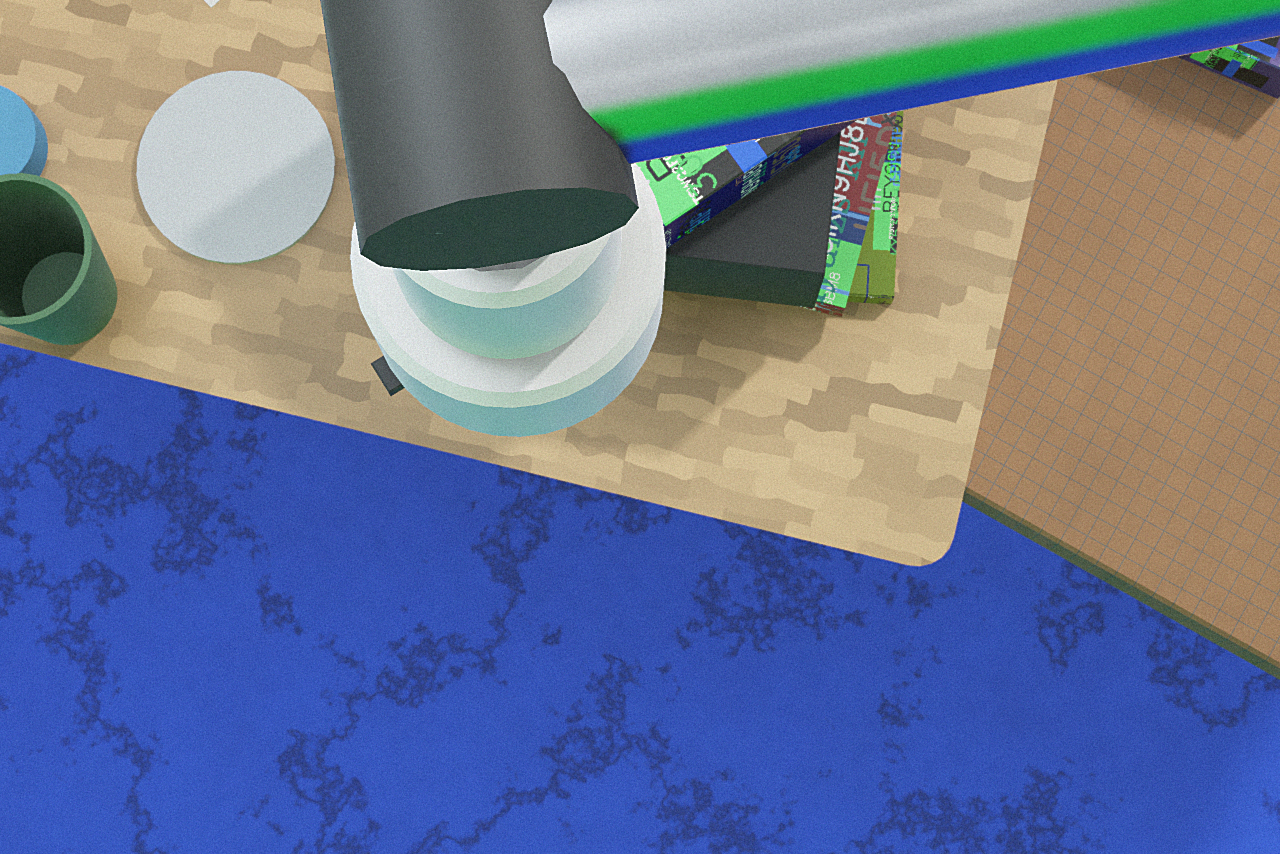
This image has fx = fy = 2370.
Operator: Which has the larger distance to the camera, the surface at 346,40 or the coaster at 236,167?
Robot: the coaster at 236,167
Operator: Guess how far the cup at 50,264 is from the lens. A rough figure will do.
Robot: 1085 mm
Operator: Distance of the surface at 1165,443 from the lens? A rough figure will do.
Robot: 1074 mm
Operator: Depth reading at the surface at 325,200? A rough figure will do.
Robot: 1089 mm
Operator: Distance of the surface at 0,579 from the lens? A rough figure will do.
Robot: 1801 mm
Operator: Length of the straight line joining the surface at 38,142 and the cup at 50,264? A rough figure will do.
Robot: 56 mm
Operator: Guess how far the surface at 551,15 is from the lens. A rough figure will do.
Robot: 450 mm
